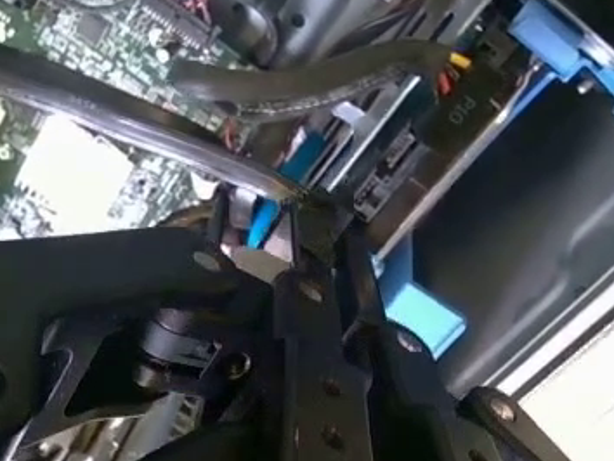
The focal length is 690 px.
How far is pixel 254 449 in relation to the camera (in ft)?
0.273

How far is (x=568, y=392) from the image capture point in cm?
38.3

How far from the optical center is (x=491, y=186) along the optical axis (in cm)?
27.9

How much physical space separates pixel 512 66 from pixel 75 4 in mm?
206

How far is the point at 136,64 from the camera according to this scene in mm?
309

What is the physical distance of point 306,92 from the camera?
14.7 centimetres

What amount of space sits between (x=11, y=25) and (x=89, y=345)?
26.0 centimetres

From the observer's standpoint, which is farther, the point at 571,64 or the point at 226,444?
the point at 571,64

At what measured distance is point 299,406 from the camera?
0.084 m

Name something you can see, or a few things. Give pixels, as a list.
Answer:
- flat black disk wire (92, 101)

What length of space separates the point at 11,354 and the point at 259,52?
0.822 feet

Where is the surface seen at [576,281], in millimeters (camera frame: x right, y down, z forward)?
(75, 14, 191)

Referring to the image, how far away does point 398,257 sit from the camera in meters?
0.198

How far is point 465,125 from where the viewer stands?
0.163m

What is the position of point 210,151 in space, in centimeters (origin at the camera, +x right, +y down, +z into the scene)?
(-2.1, -1.7, 14.9)

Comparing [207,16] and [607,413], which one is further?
[607,413]

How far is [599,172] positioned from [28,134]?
9.90 inches

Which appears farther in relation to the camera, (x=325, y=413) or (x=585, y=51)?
(x=585, y=51)
